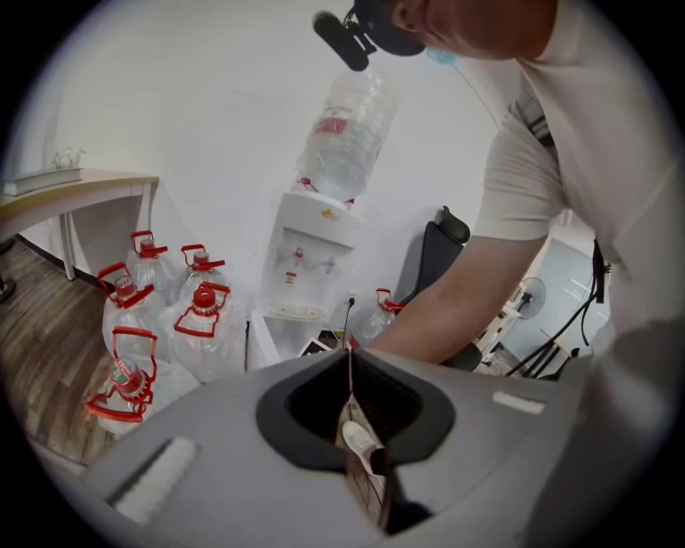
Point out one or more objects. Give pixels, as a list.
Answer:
- white water dispenser [314, 252]

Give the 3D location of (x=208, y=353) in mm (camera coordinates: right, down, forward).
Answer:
(-361, 208, 323)

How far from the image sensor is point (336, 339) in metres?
1.008

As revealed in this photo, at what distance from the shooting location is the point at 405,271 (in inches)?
38.46

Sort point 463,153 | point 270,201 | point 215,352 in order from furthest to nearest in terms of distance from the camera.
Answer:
point 463,153 → point 270,201 → point 215,352

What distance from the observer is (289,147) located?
0.538 m

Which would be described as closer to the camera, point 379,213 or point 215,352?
point 215,352

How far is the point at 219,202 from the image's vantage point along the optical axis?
54.3 cm

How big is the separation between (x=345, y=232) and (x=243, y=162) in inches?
20.66

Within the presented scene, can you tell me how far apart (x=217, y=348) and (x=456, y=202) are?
137.9 cm

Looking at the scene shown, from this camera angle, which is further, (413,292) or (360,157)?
(413,292)

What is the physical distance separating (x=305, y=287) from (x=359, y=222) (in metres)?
0.291

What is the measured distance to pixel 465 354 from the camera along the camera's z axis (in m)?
0.718

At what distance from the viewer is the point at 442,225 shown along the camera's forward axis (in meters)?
0.852

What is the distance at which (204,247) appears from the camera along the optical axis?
22.89 inches

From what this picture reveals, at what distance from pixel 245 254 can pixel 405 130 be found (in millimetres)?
1000

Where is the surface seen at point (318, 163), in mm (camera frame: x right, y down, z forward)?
(-85, -348, 440)

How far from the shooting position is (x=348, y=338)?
0.877 meters
